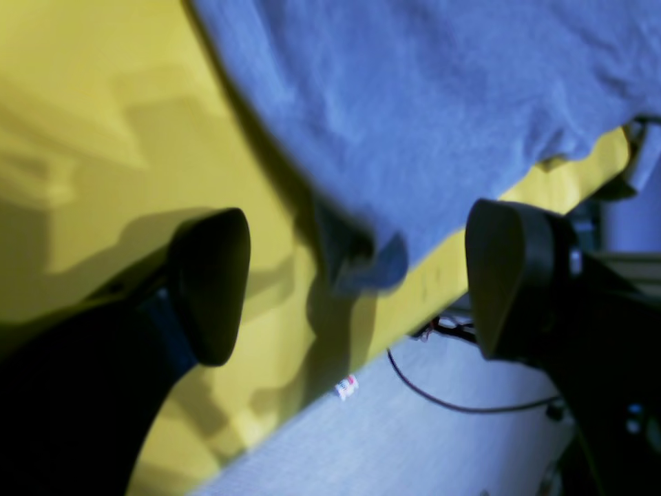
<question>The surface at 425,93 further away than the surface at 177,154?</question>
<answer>Yes</answer>
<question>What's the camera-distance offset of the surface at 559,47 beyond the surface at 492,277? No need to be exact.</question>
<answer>6 in</answer>
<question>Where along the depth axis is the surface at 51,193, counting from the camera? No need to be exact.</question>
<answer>4 in</answer>
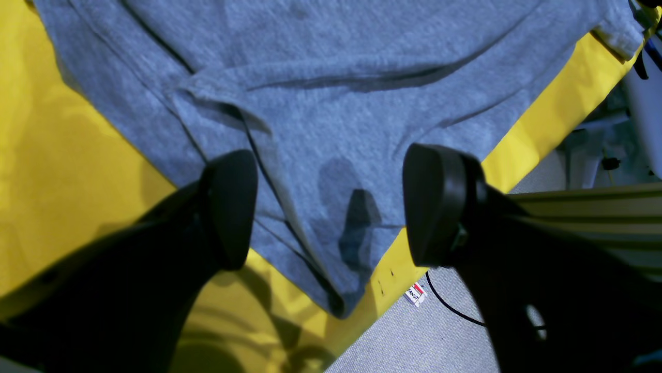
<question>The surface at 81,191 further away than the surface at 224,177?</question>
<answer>Yes</answer>
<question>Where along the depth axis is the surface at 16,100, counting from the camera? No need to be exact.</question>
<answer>6 in</answer>
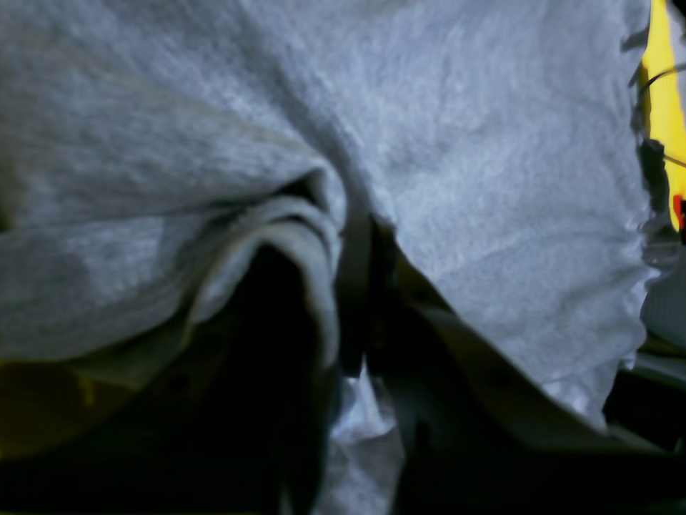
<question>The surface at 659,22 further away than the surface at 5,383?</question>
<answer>Yes</answer>
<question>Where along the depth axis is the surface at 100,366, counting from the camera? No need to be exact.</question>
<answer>4 in</answer>
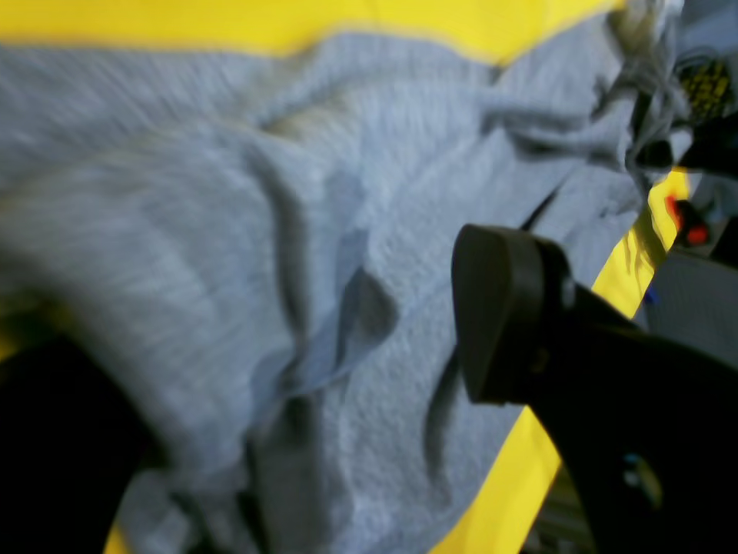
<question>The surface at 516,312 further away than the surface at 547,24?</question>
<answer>No</answer>
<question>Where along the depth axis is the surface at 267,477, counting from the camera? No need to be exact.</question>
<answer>4 in</answer>
